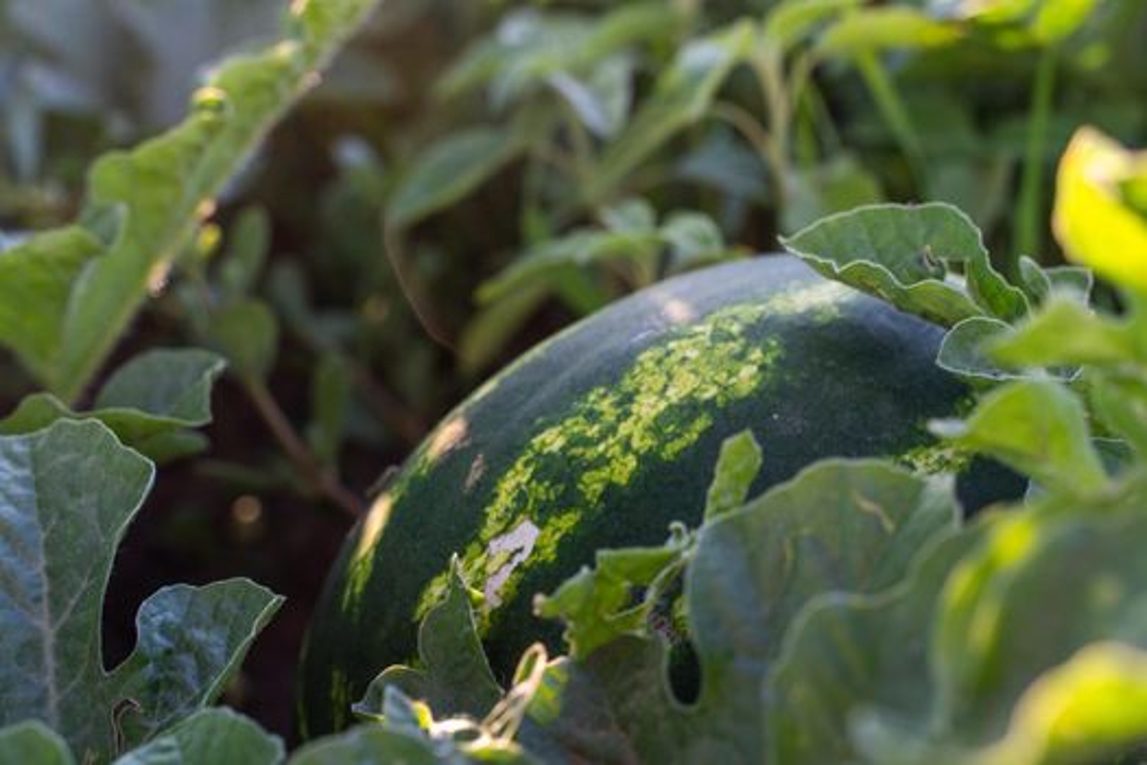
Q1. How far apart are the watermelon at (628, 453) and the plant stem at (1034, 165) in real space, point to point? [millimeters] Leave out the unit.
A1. 425

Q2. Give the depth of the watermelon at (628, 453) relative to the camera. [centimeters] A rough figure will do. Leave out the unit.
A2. 82

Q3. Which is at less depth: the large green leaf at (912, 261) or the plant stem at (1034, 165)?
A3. large green leaf

